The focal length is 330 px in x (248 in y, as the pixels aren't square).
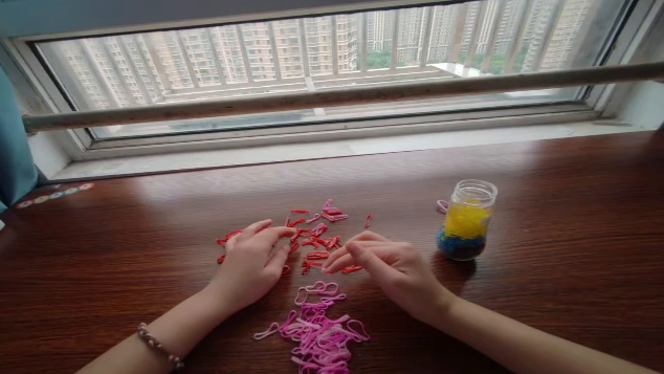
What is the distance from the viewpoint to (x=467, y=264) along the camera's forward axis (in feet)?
1.31

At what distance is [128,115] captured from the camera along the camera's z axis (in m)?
0.52

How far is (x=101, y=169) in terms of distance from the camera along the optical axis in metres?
0.62

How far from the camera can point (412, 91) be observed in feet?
1.91

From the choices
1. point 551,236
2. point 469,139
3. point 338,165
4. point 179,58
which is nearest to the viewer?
point 551,236

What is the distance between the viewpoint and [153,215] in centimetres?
49.3

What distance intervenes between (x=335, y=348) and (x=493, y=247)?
0.24 m

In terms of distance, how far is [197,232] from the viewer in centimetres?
45.0

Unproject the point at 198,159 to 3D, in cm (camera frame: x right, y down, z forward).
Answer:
(-28.3, -7.8, 65.0)

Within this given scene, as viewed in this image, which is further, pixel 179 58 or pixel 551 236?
pixel 179 58

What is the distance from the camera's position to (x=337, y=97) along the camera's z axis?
568mm

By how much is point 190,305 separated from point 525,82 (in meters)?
0.67

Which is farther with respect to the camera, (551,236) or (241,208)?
(241,208)

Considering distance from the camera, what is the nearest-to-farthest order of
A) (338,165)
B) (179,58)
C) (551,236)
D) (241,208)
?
(551,236) < (241,208) < (338,165) < (179,58)

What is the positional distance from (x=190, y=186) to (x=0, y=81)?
35.0 cm

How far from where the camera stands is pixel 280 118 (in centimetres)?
71.7

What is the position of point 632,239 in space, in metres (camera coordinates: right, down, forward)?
(0.336, 0.076, 0.429)

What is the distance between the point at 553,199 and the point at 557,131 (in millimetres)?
310

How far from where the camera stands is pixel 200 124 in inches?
27.64

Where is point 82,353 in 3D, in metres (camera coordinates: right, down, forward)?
(-0.241, 0.211, 0.295)

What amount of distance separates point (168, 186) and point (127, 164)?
162 millimetres

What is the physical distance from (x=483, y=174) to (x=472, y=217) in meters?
0.27
